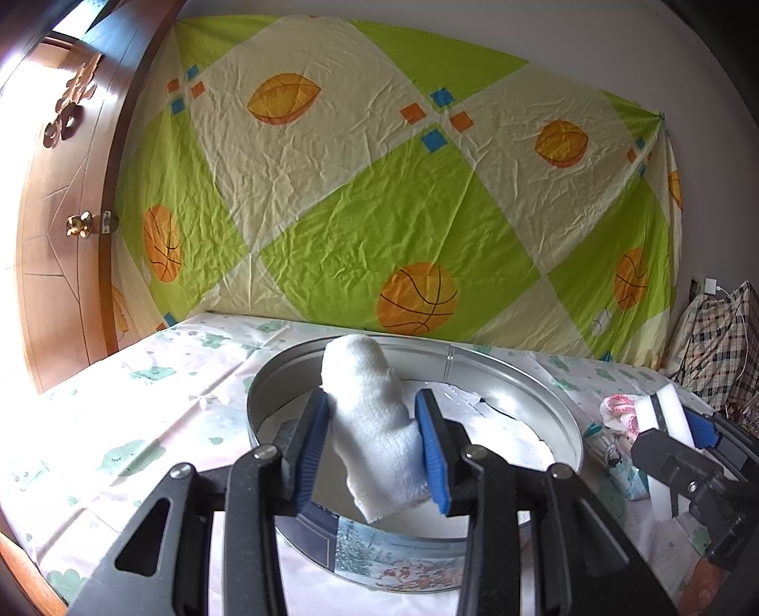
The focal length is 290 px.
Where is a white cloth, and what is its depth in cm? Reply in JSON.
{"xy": [375, 437], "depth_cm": 10.1}
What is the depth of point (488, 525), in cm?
5.1
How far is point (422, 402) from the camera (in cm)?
11.1
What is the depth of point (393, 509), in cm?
9.6
